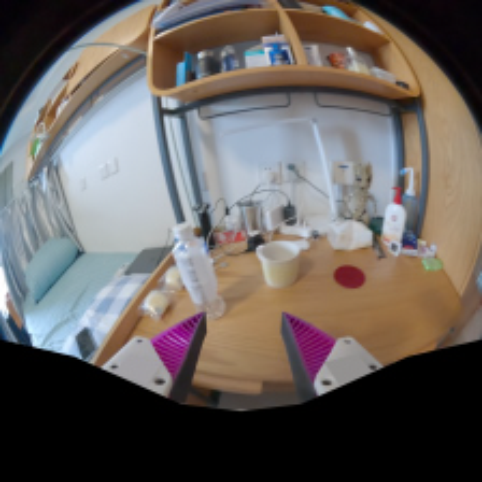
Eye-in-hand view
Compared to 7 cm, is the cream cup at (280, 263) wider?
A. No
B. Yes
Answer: B. Yes
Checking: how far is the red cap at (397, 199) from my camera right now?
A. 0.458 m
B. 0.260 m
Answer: A. 0.458 m
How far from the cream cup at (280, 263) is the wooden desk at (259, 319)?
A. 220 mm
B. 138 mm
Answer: B. 138 mm
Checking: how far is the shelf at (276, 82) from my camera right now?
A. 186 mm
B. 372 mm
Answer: B. 372 mm
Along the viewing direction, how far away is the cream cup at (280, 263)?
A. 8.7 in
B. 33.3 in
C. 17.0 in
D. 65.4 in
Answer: C. 17.0 in
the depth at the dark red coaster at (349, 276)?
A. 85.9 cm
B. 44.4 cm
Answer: B. 44.4 cm
